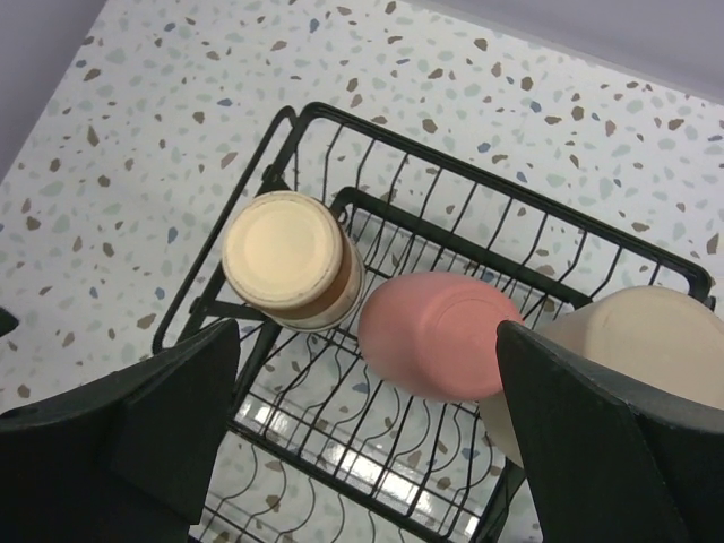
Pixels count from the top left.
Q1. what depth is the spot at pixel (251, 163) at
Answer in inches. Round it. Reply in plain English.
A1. 10 inches.

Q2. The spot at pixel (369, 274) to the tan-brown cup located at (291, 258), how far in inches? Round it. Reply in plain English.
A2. Close to 11 inches.

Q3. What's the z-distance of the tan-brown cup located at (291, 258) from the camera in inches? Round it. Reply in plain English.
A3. The depth is 9 inches.

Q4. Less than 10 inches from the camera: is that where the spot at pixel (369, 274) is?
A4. No

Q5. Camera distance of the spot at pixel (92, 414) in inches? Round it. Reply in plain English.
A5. About 3 inches from the camera.

